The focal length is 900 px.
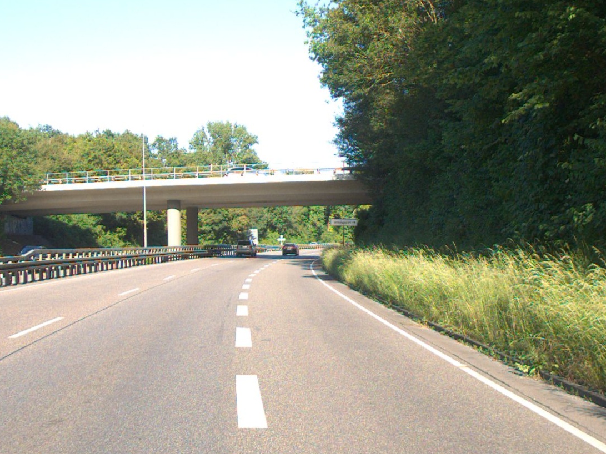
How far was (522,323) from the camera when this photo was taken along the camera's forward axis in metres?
12.7

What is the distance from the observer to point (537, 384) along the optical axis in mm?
10092

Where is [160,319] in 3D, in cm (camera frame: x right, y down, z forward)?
(-282, 175, 1767)

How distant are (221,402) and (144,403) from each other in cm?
74

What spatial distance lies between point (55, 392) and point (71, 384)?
1.79 ft

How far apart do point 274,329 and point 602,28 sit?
27.9 feet

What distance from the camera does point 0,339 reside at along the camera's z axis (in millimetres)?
13588

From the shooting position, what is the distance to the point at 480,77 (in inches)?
889

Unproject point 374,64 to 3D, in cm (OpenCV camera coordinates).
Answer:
(290, -630, 3667)

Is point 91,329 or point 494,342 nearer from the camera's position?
point 494,342

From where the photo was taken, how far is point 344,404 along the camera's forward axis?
8785 millimetres

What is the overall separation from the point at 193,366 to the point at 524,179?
13083 millimetres

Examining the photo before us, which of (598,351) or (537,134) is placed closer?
(598,351)

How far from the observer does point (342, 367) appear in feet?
36.5

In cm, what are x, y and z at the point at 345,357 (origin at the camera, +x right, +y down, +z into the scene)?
(57, 169, 1213)

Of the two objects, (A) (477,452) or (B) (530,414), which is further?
(B) (530,414)

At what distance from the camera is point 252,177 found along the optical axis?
2994 inches

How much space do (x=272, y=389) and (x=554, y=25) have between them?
38.9 feet

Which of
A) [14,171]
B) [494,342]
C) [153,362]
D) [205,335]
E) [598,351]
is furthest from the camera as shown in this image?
[14,171]

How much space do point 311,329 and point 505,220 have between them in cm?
1109

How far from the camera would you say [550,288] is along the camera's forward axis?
1057cm

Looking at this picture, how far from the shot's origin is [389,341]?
14.3 meters

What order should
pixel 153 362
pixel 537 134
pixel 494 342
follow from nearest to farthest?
pixel 153 362, pixel 494 342, pixel 537 134
